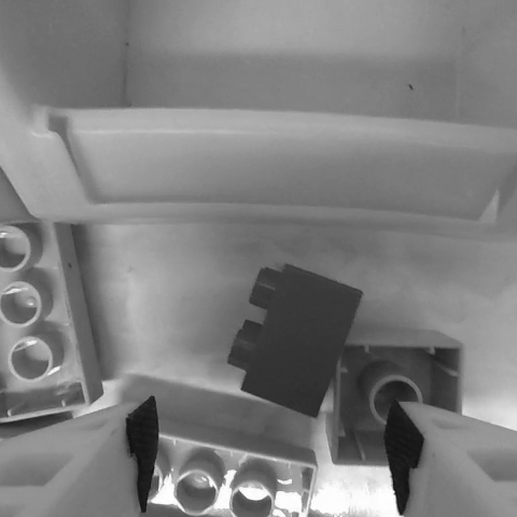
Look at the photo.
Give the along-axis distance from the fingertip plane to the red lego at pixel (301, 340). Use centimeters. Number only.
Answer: 1
